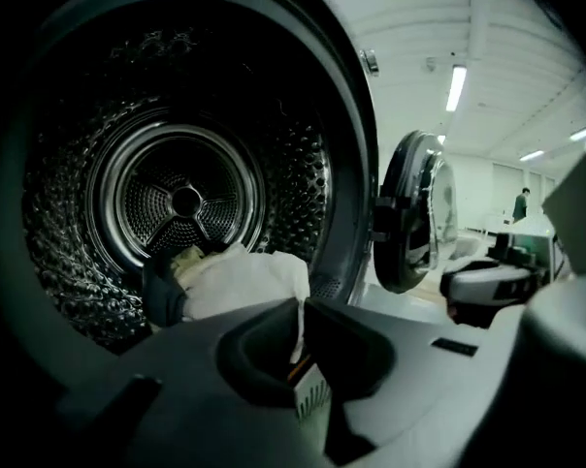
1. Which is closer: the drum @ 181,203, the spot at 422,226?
The spot at 422,226 is nearer the lens.
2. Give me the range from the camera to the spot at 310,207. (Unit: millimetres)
About 453 millimetres.
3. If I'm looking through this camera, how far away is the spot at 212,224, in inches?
It's about 19.4 inches away.
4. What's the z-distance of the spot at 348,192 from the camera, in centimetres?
Depth: 25.8 centimetres.
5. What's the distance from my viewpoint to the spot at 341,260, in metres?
About 0.280 metres from the camera.
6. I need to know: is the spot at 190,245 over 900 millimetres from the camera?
Nope
